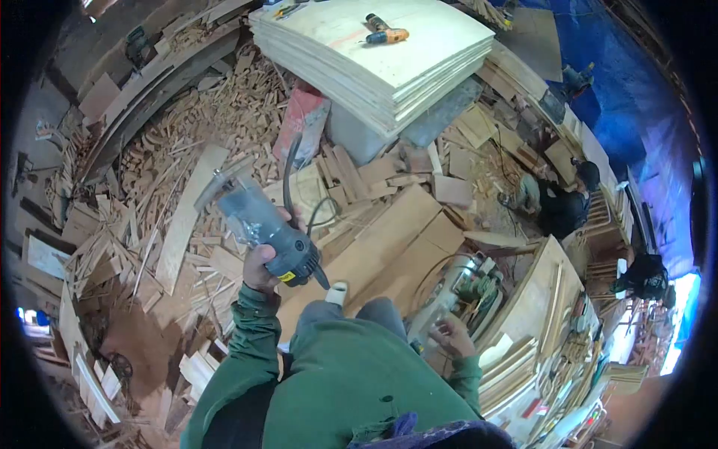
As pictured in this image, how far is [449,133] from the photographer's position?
1710mm

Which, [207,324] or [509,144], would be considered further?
[509,144]

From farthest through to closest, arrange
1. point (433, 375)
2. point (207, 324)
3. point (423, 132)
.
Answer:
point (207, 324) → point (423, 132) → point (433, 375)

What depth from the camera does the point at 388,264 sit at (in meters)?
1.365

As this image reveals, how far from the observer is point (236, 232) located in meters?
0.276

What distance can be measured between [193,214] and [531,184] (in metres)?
2.627

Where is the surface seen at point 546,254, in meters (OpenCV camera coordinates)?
(1.005, 0.203, 0.892)

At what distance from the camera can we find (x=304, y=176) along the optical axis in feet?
5.038

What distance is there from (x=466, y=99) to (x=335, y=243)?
1.162 meters

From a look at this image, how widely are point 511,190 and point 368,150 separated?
137.8 cm

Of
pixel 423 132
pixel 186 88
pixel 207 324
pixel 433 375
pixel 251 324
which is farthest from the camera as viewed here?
pixel 186 88

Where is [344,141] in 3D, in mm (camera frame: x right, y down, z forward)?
(-78, -506, 1519)

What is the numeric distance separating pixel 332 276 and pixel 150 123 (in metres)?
2.381

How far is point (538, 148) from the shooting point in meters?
1.766

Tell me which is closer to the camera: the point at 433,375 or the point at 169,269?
the point at 433,375

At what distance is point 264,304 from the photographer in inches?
13.74

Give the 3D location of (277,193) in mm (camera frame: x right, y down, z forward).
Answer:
(-485, -136, 1369)

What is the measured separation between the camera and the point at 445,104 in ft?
3.079

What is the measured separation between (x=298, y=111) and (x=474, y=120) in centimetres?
154.0

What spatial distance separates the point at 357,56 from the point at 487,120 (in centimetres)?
172.0

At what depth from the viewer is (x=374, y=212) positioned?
1.523 m

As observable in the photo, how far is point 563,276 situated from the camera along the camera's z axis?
82.7cm

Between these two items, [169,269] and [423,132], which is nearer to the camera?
[423,132]
